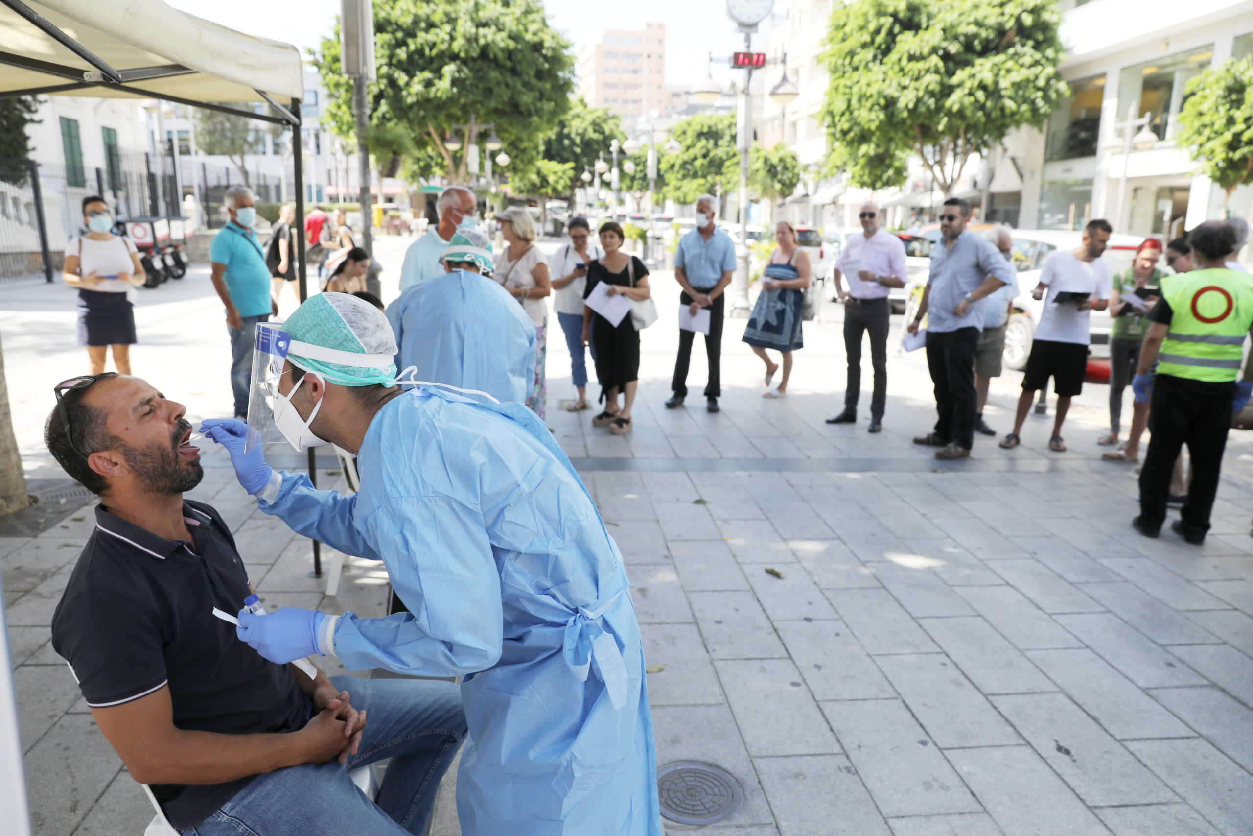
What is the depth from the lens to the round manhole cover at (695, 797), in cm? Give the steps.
Opposite edges: (658, 792), (742, 792)
Physical span across the view ≈ 28.1 cm
Span in pixels = 742 − 658 = 84 px
Focal length ≈ 870 px
Distance from the camera = focal length × physical span ÷ span in pixels = 870 × 28.1 ÷ 84 = 291.0 cm
